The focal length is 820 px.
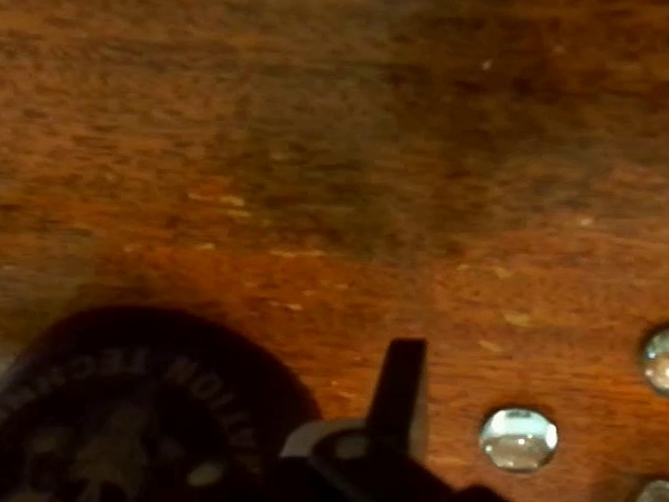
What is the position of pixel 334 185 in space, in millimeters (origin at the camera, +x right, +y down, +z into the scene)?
(1, -13, 168)

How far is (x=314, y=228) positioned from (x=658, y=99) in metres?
0.074

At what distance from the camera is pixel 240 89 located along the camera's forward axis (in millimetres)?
161

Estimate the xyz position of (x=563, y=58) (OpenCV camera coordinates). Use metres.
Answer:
(0.040, -0.034, 0.141)

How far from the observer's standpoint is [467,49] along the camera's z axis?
14.5cm

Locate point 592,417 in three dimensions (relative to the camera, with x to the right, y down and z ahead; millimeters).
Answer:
(60, 39, 185)

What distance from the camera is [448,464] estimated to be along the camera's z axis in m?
0.205

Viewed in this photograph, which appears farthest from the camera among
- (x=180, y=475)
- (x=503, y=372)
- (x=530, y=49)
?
(x=503, y=372)

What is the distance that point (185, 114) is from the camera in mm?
168

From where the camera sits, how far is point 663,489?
18.9 cm

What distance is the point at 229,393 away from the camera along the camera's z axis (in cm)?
18.3

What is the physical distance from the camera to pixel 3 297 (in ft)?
0.684

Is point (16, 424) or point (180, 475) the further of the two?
point (16, 424)

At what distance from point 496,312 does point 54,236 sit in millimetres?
98

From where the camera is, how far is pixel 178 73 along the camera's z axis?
0.163 m

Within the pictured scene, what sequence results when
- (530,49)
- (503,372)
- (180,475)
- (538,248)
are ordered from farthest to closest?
(503,372), (538,248), (530,49), (180,475)

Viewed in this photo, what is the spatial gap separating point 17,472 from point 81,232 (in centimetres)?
5.5

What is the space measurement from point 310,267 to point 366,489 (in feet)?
0.265

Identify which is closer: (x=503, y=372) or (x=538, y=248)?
(x=538, y=248)

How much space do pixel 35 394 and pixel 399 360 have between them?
7.8 cm

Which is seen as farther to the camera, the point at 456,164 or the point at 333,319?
the point at 333,319

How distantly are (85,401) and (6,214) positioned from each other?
0.156 ft

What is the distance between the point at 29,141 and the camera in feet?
0.594
